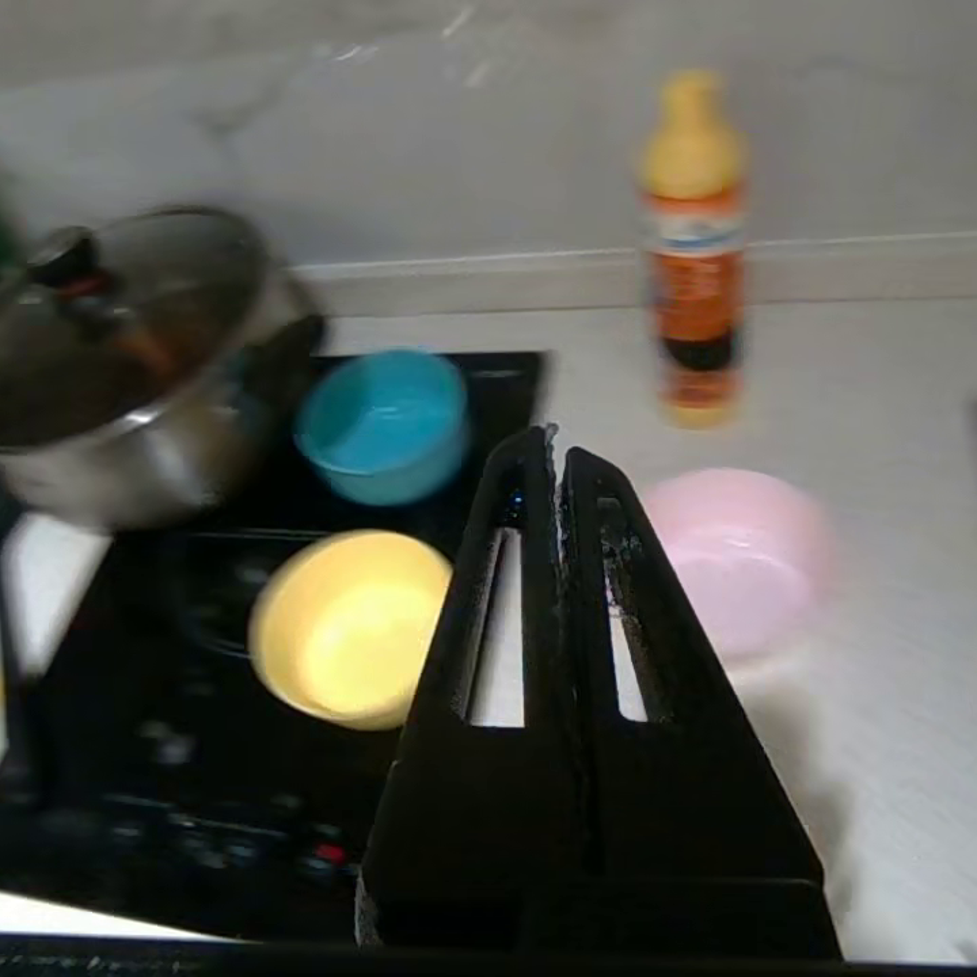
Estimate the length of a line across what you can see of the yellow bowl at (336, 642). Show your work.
True span ~ 11.8 cm
Opposite edges: (314, 715), (371, 531)
Apparent span = sqrt((371 - 314)**2 + (715 - 531)**2) = 193 px
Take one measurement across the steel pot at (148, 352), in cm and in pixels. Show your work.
True span ~ 23.9 cm
Opposite edges: (15, 493), (260, 235)
Apparent span = sqrt((260 - 15)**2 + (493 - 235)**2) = 356 px
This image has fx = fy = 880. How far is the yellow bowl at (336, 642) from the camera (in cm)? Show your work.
Depth = focal length * true span / apparent span = 880 * 11.8 / 193 = 53.8 cm
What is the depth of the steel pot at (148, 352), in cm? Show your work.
Depth = focal length * true span / apparent span = 880 * 23.9 / 356 = 59.1 cm
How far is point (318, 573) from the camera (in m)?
0.555
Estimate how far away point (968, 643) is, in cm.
48.9
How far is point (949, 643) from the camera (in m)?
0.491
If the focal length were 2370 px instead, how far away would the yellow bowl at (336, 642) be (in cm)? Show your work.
Depth = focal length * true span / apparent span = 2370 * 11.8 / 193 = 144.9 cm
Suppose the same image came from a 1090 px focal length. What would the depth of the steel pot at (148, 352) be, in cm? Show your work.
Depth = focal length * true span / apparent span = 1090 * 23.9 / 356 = 73.2 cm
